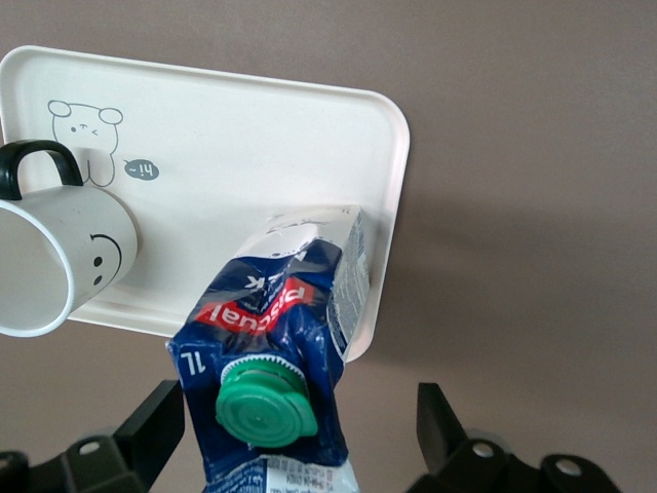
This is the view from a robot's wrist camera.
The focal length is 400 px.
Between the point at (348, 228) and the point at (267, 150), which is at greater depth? The point at (267, 150)
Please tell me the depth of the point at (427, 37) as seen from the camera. Around 10.5 in
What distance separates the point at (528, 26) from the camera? Around 10.2 in
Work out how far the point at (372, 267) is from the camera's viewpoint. Around 12.6 in
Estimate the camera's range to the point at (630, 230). Around 11.6 in
